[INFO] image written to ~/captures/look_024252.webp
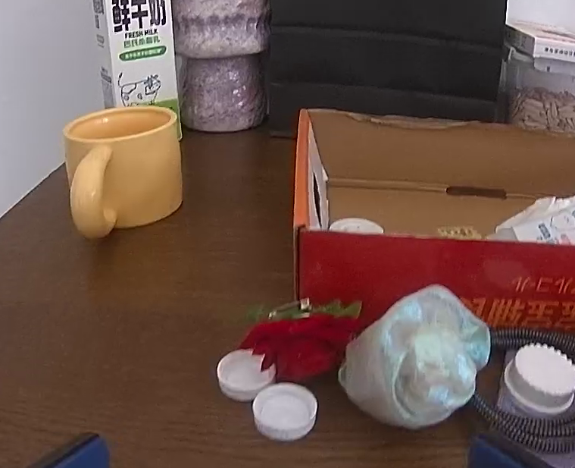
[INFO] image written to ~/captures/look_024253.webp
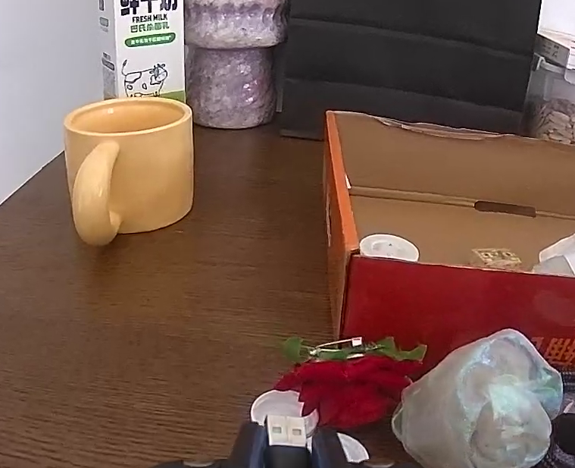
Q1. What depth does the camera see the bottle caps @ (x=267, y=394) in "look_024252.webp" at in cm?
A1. 26.3

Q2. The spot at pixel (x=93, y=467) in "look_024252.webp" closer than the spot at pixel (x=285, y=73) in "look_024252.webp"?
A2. yes

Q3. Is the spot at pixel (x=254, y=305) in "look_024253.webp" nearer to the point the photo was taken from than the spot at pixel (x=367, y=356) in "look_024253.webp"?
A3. no

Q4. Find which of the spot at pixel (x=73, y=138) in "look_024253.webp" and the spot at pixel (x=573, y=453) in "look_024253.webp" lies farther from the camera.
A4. spot at pixel (x=73, y=138) in "look_024253.webp"

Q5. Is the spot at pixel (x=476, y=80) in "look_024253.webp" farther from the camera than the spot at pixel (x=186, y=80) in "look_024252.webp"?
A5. no

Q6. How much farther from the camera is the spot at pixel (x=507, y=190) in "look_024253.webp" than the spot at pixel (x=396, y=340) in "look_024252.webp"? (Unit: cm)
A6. 22.8

